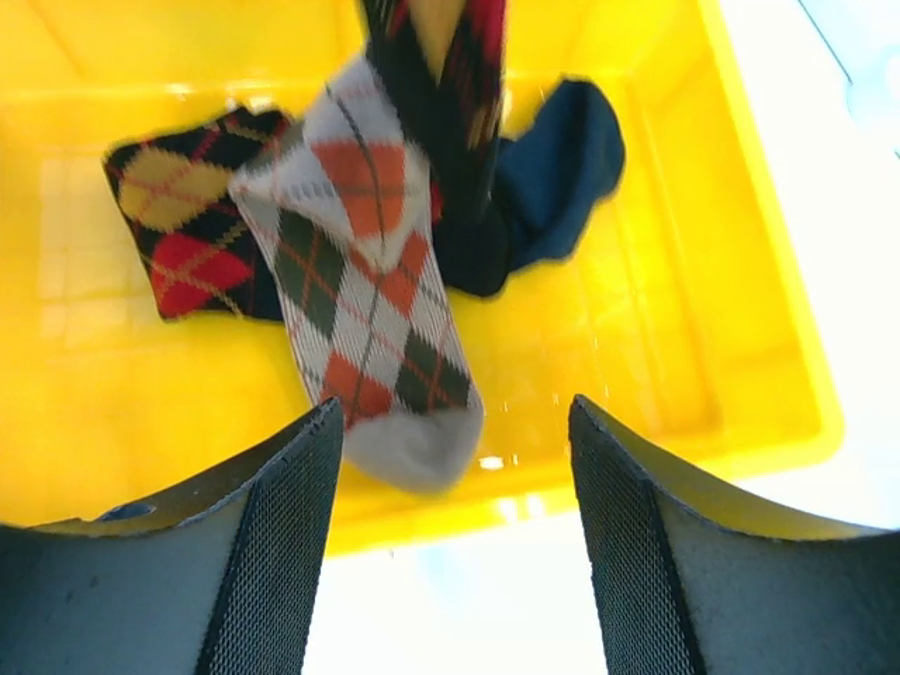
Which side edge of the image, left or right, would the yellow bin at pixel (x=633, y=352) reach if pushed sideways along the longest route out? Format: JSON
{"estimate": "left"}
Which direction should the navy sock at pixel (x=563, y=162) be nudged, left or right, to bring it sideways toward the dark argyle sock at pixel (x=183, y=211) in the picture? Format: JSON
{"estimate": "left"}
Seen from behind a backlit sign showing this photo, does the grey argyle sock at pixel (x=359, y=296) appear to the left or right of the navy sock at pixel (x=563, y=162)? Format: JSON
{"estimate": "right"}
If you counted objects on each side of the photo's vertical midline, which side's count, right or left, would include the yellow bin at pixel (x=633, y=352)? Format: JSON
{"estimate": "right"}
